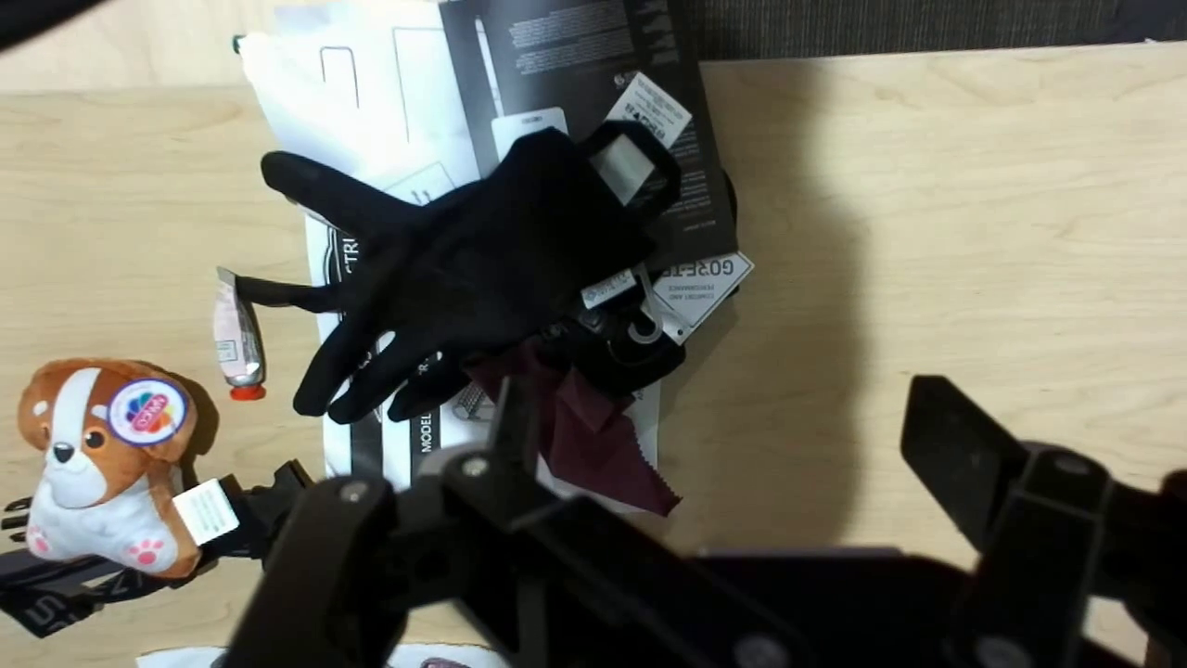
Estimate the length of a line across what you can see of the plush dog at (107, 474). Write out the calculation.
Physical size: about 11.5 cm
Edge pixels: (106, 359), (109, 559)
Size in the image = sqrt((109 - 106)^2 + (559 - 359)^2) = 200 px
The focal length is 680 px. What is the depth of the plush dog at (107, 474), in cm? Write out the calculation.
Distance from the camera = focal length * physical size / size in the image = 680 * 11.5 / 200 = 39.1 cm
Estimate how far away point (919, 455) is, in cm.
15.4
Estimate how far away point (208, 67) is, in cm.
43.3
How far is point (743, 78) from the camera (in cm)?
36.5
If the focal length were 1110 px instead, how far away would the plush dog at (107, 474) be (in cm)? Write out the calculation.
Distance from the camera = focal length * physical size / size in the image = 1110 * 11.5 / 200 = 63.8 cm
